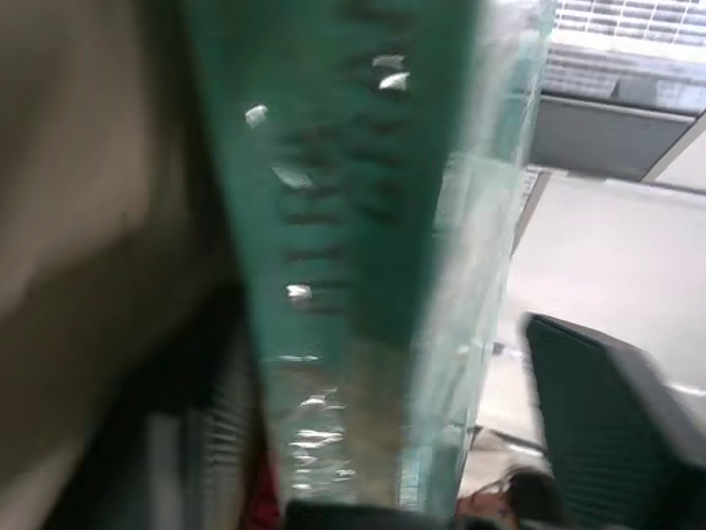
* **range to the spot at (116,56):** 3in.
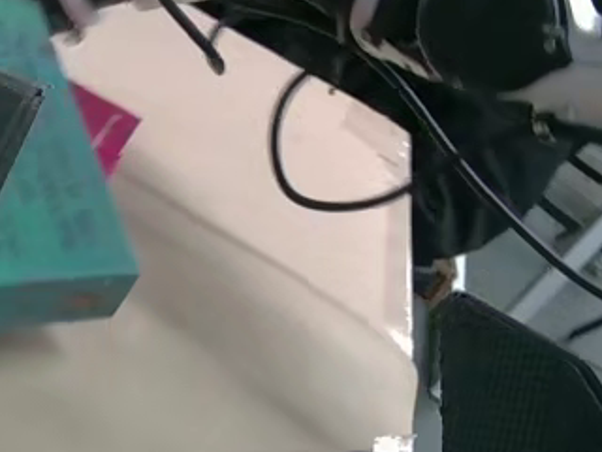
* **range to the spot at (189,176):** 18in.
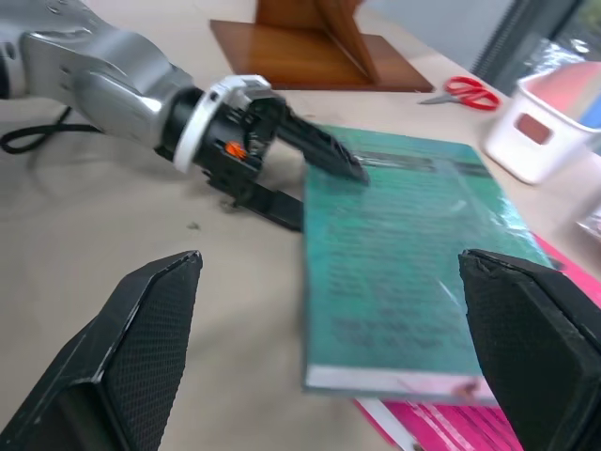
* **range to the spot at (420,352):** 8in.
